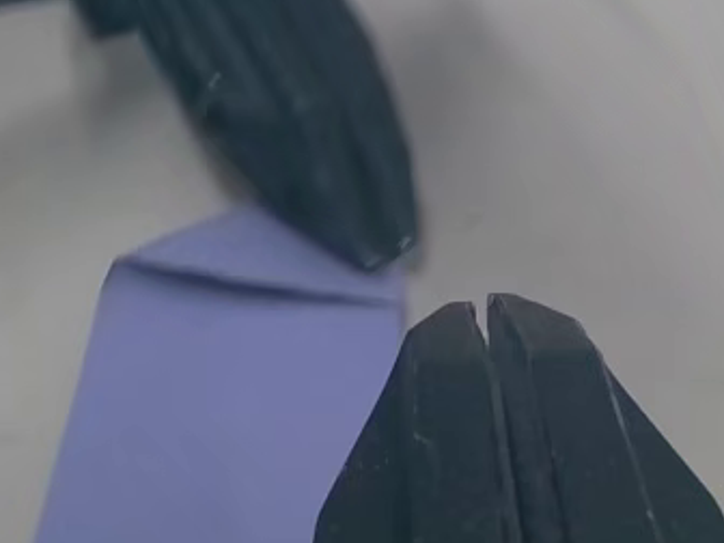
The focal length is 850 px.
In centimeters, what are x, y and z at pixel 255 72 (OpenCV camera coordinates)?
(-1.9, -3.6, 15.3)

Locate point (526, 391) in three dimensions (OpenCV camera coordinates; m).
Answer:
(0.014, 0.010, 0.072)

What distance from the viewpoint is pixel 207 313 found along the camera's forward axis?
153mm

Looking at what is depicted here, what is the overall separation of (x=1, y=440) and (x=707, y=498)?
0.418 ft

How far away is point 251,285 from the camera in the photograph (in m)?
0.157

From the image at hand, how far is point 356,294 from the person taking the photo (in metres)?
0.155

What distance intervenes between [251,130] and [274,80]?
0.40 inches

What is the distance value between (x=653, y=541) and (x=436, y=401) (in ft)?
0.065

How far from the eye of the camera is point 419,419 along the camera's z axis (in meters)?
0.069

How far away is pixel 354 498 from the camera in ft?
0.218

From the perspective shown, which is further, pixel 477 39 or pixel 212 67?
pixel 477 39

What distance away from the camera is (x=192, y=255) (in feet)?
0.525

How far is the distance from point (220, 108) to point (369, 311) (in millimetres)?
45

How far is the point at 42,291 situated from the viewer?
172mm

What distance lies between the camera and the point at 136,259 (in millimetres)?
162

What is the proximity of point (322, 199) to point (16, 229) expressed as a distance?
7.2 cm

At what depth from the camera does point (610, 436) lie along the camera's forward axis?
0.068 metres

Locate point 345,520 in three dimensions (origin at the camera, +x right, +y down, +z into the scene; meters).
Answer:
(-0.001, 0.019, 0.065)
